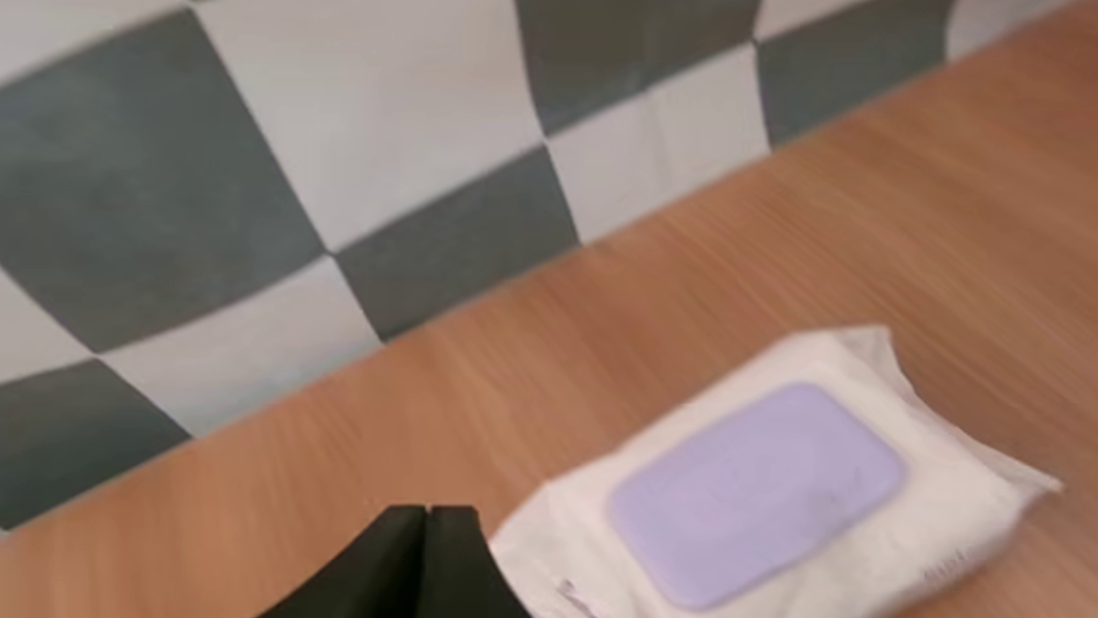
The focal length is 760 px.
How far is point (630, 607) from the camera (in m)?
0.33
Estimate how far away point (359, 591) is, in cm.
9.3
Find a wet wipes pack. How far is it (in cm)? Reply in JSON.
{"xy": [724, 556], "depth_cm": 32.2}
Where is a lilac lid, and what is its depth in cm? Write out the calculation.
Position in the image: (763, 488)
Endpoints: (643, 567), (860, 422)
Span in pixels = √((860 − 643)² + (567 − 422)²) = 261 px
True span ≈ 11.8 cm
Depth = focal length × true span ÷ span in pixels = 760 × 11.8 ÷ 261 = 34.4 cm
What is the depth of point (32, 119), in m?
0.39
